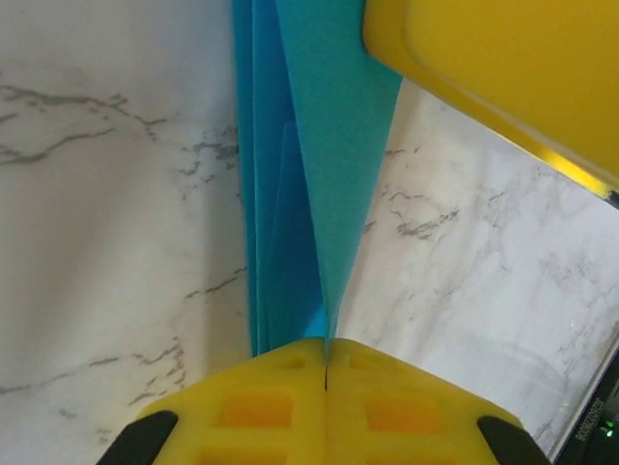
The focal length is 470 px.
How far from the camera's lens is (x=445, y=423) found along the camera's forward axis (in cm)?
6.1

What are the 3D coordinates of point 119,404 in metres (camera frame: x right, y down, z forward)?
(-0.028, 0.026, 0.072)

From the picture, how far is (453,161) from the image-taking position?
0.412 feet

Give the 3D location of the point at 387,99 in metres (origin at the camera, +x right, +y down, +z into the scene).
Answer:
(0.015, -0.026, 0.090)

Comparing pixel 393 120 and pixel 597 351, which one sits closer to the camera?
pixel 393 120

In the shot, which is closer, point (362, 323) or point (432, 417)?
point (432, 417)

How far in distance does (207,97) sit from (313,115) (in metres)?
0.017

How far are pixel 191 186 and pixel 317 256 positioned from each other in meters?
0.026

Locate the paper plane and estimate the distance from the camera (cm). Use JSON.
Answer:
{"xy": [313, 112], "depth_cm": 7.5}

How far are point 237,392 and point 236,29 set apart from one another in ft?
0.177

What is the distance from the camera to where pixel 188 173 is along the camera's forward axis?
7.1cm

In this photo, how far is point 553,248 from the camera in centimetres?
20.7

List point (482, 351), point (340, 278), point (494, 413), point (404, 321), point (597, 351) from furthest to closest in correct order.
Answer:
point (597, 351) → point (482, 351) → point (404, 321) → point (340, 278) → point (494, 413)

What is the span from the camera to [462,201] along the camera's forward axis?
13.4 cm

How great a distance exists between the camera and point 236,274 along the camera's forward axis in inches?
3.21

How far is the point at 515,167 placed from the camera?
0.513 ft

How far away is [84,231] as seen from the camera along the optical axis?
0.062m
